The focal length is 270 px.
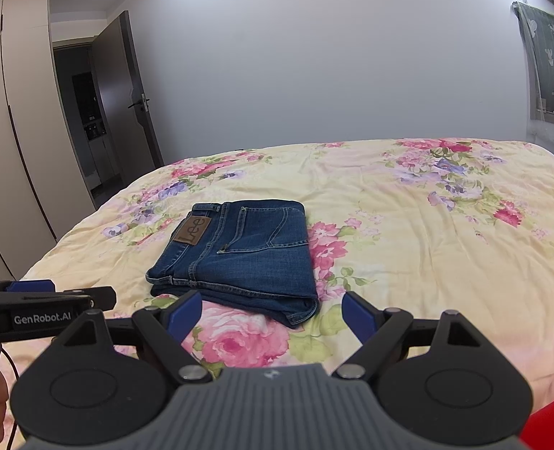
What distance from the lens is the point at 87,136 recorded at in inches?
136.40

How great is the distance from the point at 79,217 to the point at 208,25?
178.7 centimetres

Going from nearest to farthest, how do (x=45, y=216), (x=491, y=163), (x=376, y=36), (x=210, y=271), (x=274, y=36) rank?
(x=210, y=271), (x=491, y=163), (x=45, y=216), (x=376, y=36), (x=274, y=36)

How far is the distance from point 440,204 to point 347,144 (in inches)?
19.55

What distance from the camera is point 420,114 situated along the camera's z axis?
1.604 meters

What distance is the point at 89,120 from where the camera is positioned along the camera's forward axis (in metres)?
3.448

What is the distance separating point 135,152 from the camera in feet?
7.212

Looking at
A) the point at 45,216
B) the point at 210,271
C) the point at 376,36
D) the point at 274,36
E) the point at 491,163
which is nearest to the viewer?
the point at 210,271

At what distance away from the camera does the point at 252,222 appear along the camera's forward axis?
1.593 ft

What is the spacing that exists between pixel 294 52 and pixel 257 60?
0.296 m

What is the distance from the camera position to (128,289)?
0.395m

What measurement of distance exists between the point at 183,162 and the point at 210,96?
123.4cm

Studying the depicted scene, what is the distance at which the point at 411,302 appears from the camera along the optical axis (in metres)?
0.297

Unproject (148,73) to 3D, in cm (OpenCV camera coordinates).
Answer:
(-121.5, -145.3, 204.3)

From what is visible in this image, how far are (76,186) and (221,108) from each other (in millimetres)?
1304

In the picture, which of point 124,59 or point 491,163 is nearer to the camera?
point 491,163

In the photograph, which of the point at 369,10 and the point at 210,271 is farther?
the point at 369,10

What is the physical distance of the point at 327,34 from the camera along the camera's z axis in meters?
1.527

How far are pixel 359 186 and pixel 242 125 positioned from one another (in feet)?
5.632

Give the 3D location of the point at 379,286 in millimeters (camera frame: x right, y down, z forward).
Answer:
(137, 82, 336)

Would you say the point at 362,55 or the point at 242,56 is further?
the point at 242,56

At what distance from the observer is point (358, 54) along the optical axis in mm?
1540

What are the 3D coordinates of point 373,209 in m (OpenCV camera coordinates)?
(0.192, -0.031, 0.511)
